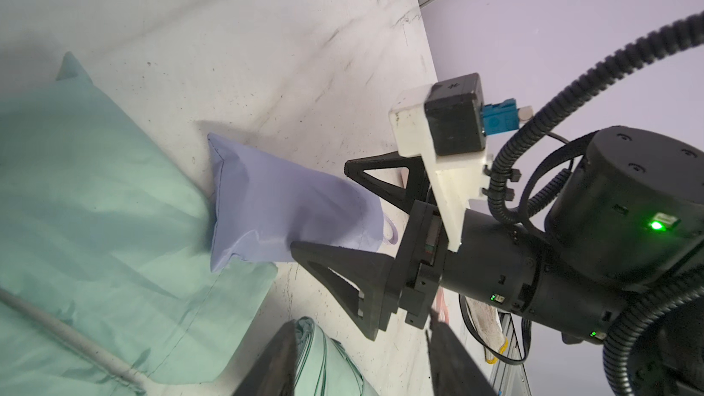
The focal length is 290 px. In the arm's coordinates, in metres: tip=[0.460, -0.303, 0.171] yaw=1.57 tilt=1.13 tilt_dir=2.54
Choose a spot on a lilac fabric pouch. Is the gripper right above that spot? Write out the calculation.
Lilac fabric pouch: pixel (281, 203)
Going straight down, the gripper lands at: (192, 318)
Offset right in the image: about 0.033 m
Offset up in the image: about 0.072 m
Image right, in the arm's axes = (cos(yaw), sin(yaw)) = (cos(1.57), sin(1.57)) = (0.001, 1.000)
Image up, in the arm's axes = (-sin(yaw), cos(yaw)) = (-1.000, 0.001)
Move = offset right * image right + offset up * image up = 0.033 * (0.001, 1.000) + 0.072 * (-1.000, 0.001) = (-0.072, 0.033) m
Target = tip + move = (0.460, -0.303) + (-0.072, 0.033) = (0.388, -0.270) m
Length of the move = sqrt((-0.072)^2 + 0.033^2) = 0.079 m
Lined up (within 0.02 m)? 0.079 >= 0.02, so no
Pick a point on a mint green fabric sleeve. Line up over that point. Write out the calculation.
Mint green fabric sleeve: pixel (91, 223)
Going straight down, the gripper lands at: (192, 318)
Offset right in the image: about -0.061 m
Offset up in the image: about 0.047 m
Image right, in the arm's axes = (cos(yaw), sin(yaw)) = (cos(1.57), sin(1.57)) = (0.001, 1.000)
Image up, in the arm's axes = (-sin(yaw), cos(yaw)) = (-1.000, 0.001)
Move = offset right * image right + offset up * image up = -0.061 * (0.001, 1.000) + 0.047 * (-1.000, 0.001) = (-0.047, -0.061) m
Target = tip + move = (0.460, -0.303) + (-0.047, -0.061) = (0.413, -0.364) m
Length of the move = sqrt((-0.047)^2 + (-0.061)^2) = 0.077 m
Lined up to begin with (within 0.02 m)? 0.077 >= 0.02, so no
